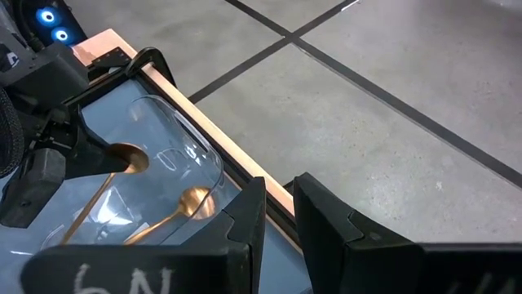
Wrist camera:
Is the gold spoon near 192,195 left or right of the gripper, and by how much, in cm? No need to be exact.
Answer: 10 cm left
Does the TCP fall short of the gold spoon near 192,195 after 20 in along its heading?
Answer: no
